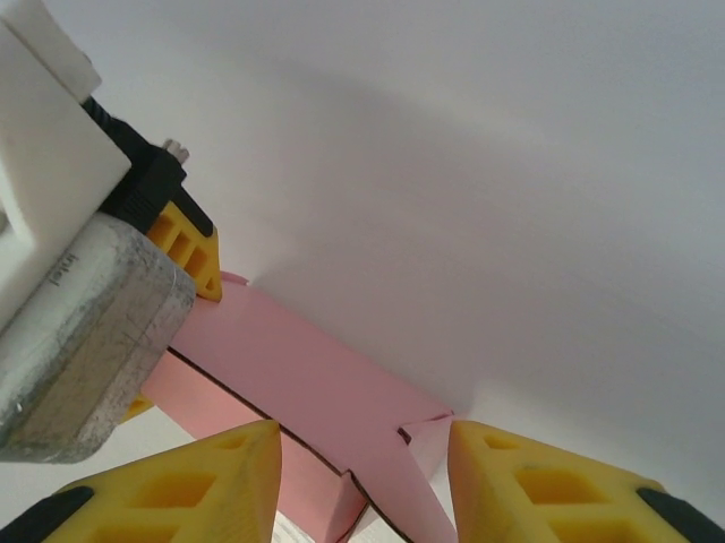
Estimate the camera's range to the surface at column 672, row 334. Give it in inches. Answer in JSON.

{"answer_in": 7.7}

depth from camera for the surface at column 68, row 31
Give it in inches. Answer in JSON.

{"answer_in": 18.1}

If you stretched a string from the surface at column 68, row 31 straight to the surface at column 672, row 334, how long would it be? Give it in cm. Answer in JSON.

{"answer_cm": 59.1}

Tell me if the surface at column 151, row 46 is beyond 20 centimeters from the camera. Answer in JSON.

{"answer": true}

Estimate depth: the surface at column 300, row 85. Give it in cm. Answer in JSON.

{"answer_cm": 32.0}

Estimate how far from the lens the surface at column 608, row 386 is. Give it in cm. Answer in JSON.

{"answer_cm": 19.7}

